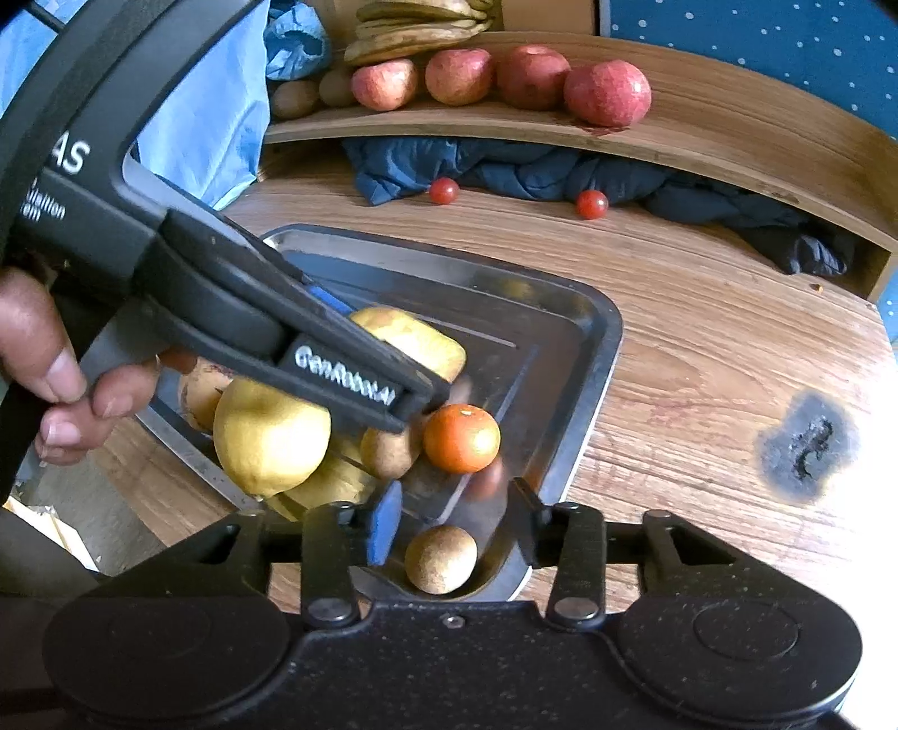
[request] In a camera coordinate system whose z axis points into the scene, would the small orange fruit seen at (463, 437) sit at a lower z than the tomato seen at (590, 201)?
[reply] yes
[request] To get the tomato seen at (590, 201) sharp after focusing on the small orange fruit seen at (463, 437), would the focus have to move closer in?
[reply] no
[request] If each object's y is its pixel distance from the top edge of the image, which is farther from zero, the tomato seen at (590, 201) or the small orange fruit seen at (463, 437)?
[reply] the small orange fruit
